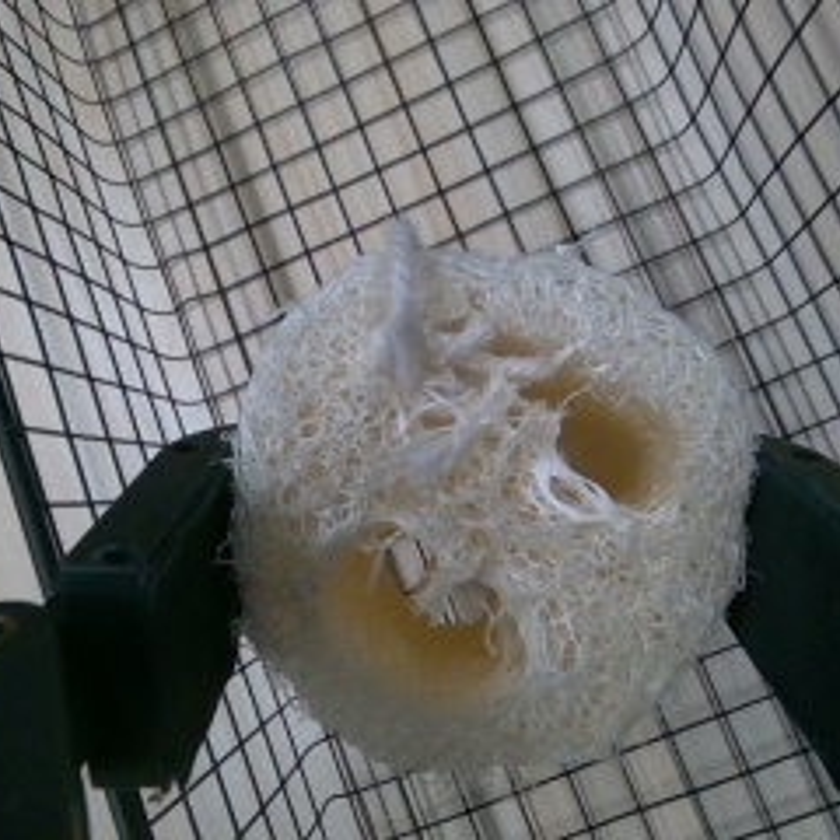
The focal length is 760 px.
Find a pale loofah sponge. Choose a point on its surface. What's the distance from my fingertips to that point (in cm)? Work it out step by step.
Where the fingertips would meet: pixel (468, 464), depth ~ 11.2 cm
Pale loofah sponge: pixel (495, 442), depth ~ 7.1 cm
Ahead = object depth - fingertip depth = 7.1 - 11.2 = -4.1 cm
Right of the fingertips ~ -0.1 cm
Down from the fingertips ~ -0.4 cm
Distance = sqrt(ahead**2 + right**2 + down**2) = sqrt((-4.1)**2 + (-0.1)**2 + (-0.4)**2) = 4.1 cm
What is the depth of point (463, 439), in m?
0.070
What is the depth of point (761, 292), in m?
0.181
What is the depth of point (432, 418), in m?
0.071
